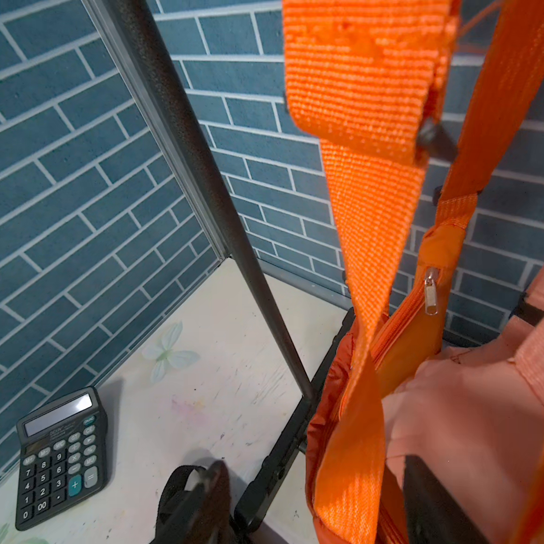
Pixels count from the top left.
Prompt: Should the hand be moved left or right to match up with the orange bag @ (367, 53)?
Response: Right

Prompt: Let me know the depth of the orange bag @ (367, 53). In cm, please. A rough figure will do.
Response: 7 cm

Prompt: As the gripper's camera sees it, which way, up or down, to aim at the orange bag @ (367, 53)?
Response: Up

